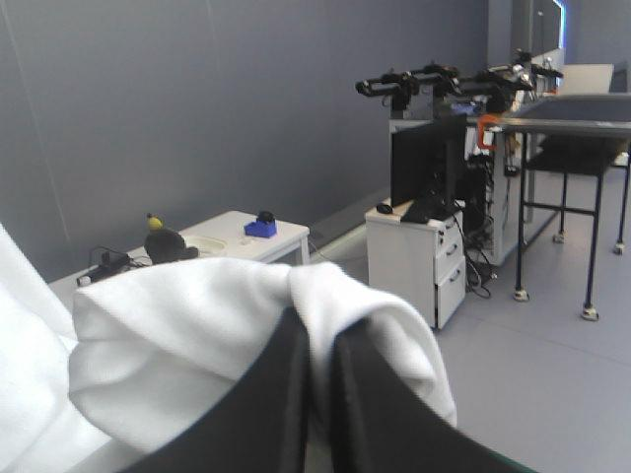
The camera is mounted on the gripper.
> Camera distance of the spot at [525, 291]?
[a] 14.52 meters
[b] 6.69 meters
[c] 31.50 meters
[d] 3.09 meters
[d]
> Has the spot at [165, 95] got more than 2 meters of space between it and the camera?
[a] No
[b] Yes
[b]
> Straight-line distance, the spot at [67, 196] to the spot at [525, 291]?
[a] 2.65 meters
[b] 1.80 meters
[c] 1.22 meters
[a]
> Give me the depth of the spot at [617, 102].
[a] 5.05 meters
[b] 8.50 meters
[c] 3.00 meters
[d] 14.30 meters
[c]
